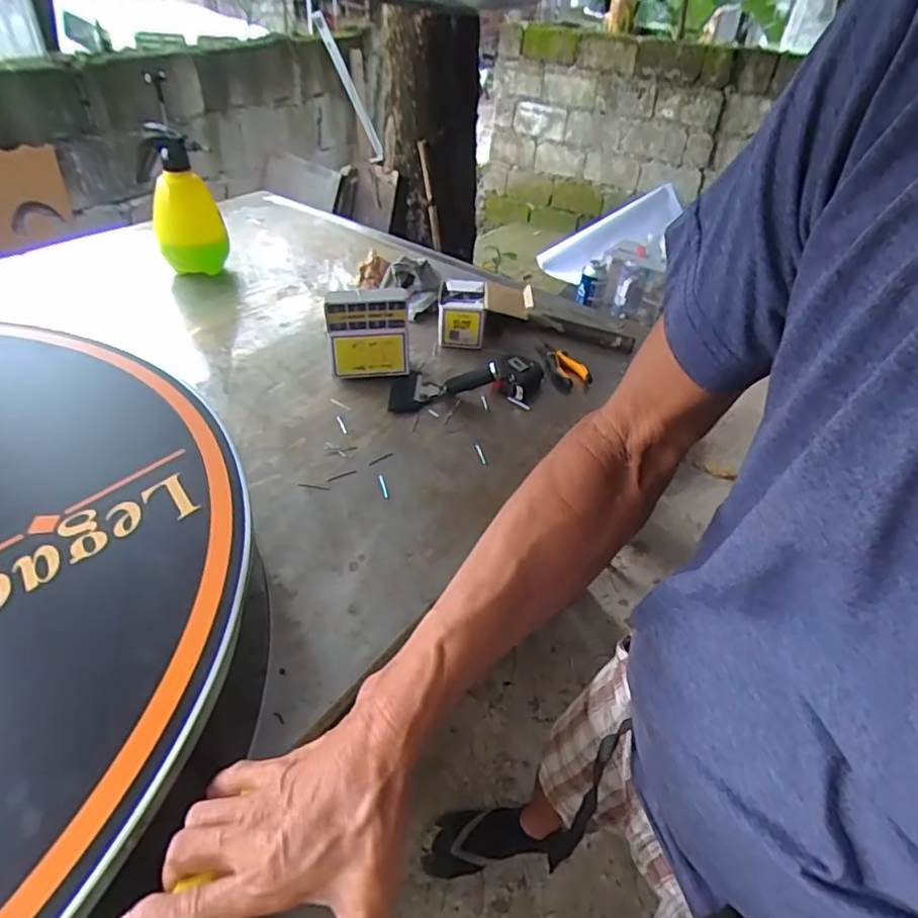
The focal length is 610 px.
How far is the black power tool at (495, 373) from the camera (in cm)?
98.5
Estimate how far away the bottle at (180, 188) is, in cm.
116.6
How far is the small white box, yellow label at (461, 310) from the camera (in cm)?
113.4
